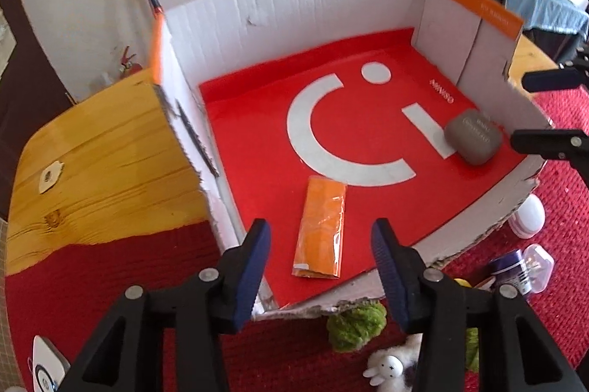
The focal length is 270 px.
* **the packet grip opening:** 0.027 m
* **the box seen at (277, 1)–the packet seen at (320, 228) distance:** 0.185 m
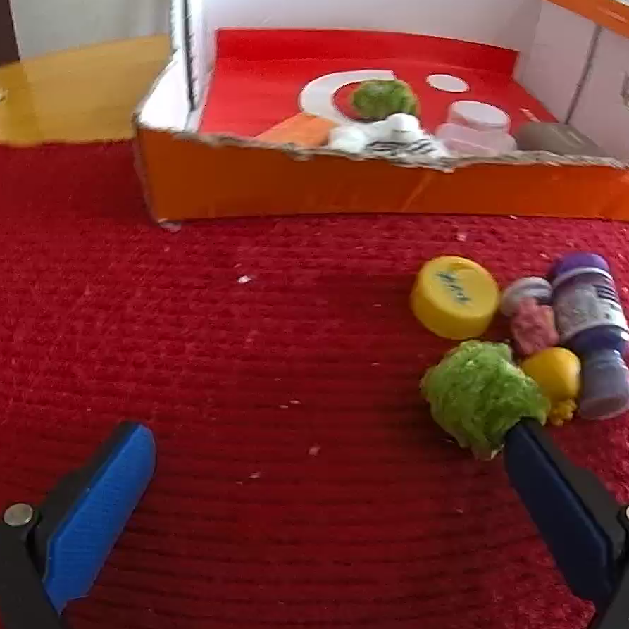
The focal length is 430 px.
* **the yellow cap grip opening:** 0.030 m
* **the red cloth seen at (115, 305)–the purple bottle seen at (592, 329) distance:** 0.161 m
